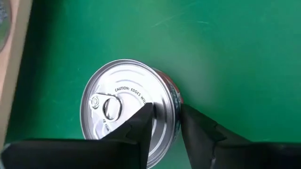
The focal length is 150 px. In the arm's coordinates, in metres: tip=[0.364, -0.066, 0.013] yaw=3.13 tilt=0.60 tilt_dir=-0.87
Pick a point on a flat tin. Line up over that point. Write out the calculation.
Flat tin: pixel (127, 108)
Where the gripper would land: (165, 112)
Error right in the image ≈ -0.027 m
Error up in the image ≈ 0.003 m
Image right, in the arm's axes = (cos(yaw), sin(yaw)) = (cos(3.13), sin(3.13)) = (-1.000, 0.012)
Image up, in the arm's axes = (-sin(yaw), cos(yaw)) = (-0.012, -1.000)
Move = error right × image right + error up × image up = -0.027 × (-1.000, 0.012) + 0.003 × (-0.012, -1.000) = (0.027, -0.003) m
Goal = tip + move = (0.364, -0.066) + (0.027, -0.003) = (0.391, -0.069) m
Distance to move = √(0.027² + (-0.003)²) = 0.027 m
Lined up already (within 0.02 m)? 0.027 ≥ 0.02, so no
